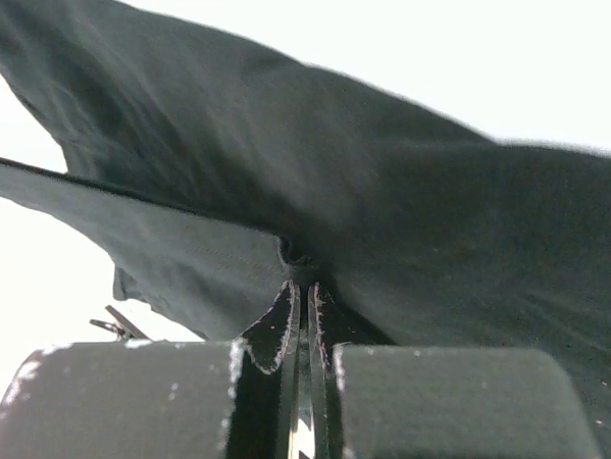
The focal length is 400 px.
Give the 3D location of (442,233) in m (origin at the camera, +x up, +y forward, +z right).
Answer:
(0.000, 0.141, 0.049)

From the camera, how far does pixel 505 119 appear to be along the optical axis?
0.363 ft

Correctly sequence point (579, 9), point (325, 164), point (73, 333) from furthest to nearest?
point (73, 333) > point (325, 164) > point (579, 9)

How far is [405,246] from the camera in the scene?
154 mm

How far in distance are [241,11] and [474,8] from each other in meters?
0.085

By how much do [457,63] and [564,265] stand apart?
0.071m

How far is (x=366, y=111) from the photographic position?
0.137 m

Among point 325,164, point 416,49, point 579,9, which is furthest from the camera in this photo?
point 325,164

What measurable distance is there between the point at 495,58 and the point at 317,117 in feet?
0.216

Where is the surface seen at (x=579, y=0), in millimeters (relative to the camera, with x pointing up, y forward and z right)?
(51, 85, 61)

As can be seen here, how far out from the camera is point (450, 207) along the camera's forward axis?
0.135 meters

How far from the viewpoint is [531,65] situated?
100mm

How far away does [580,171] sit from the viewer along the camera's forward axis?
105 mm

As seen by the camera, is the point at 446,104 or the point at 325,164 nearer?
the point at 446,104

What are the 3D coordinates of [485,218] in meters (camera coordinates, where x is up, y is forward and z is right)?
(0.004, 0.128, 0.059)

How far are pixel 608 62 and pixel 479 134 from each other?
0.116 feet

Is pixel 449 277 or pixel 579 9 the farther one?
pixel 449 277

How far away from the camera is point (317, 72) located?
5.51 inches

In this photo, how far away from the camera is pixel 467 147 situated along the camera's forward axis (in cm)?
12.1

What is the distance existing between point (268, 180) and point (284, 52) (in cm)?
6.1

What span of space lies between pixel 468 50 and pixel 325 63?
49mm

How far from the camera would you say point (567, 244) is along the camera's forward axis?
0.117 m

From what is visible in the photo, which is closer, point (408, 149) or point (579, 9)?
point (579, 9)
